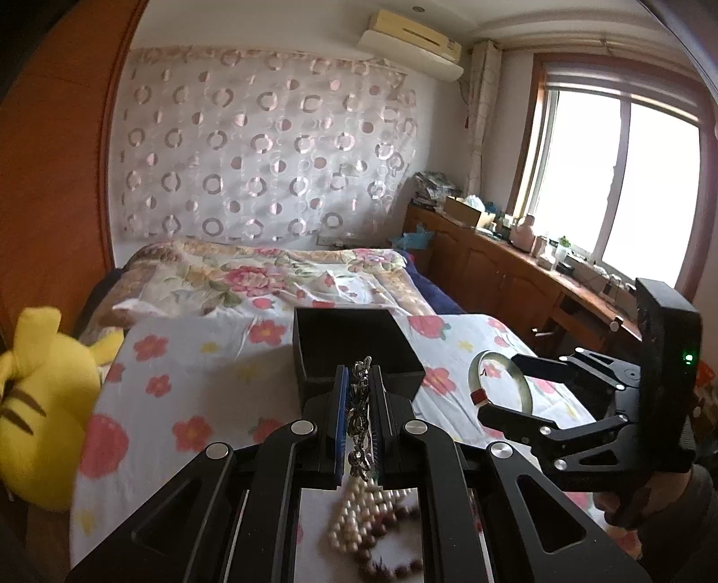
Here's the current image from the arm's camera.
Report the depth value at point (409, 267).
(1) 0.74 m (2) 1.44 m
(2) 1.44 m
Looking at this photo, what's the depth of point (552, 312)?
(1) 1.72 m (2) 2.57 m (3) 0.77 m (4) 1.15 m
(4) 1.15 m
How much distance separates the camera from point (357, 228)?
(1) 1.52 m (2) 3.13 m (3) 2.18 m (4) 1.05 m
(3) 2.18 m
